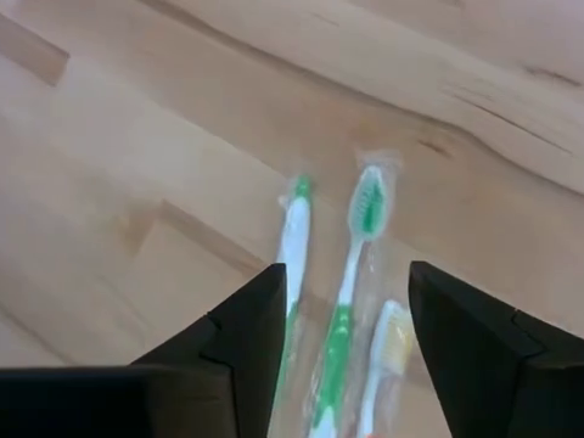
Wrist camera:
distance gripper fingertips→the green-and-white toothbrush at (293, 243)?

9.2 cm.

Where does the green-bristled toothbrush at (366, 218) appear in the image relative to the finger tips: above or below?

Above.

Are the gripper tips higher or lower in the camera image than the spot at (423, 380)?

Higher.

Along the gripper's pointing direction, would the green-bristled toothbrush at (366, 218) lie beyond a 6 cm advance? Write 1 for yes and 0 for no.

1

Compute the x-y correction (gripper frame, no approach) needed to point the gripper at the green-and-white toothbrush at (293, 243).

2.3 cm to the left / 2.7 cm down.

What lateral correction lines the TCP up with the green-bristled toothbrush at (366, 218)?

1.3 cm to the right.

